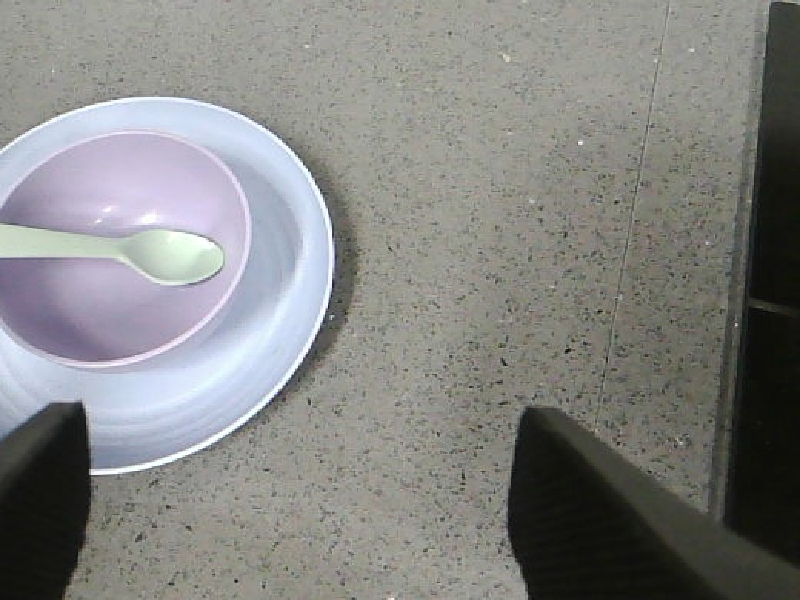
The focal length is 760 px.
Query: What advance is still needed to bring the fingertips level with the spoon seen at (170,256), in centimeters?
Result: 28.2 cm
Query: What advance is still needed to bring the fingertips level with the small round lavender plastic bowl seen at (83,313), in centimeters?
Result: 26.6 cm
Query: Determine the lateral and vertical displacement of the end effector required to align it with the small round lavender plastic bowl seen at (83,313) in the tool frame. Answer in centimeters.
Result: 11.5 cm left, 9.6 cm down
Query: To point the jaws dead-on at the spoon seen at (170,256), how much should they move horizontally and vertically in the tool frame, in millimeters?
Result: 70 mm left, 69 mm down
